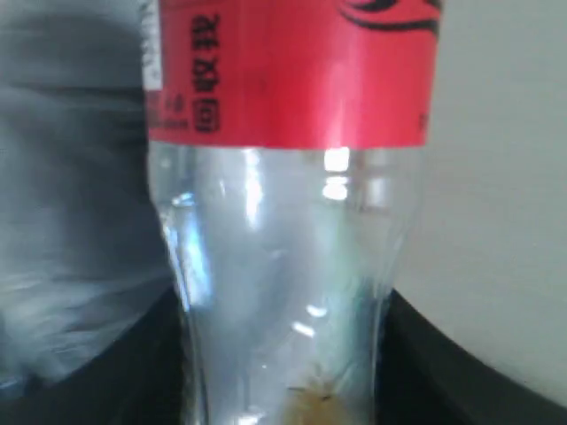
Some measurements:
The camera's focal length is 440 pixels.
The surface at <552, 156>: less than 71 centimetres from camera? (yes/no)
Yes.
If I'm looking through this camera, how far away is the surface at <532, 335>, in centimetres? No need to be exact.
34 centimetres.
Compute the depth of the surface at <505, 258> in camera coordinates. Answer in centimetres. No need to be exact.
35 centimetres.
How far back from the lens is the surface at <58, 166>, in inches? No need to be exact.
12 inches.
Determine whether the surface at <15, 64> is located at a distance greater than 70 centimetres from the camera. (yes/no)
No.
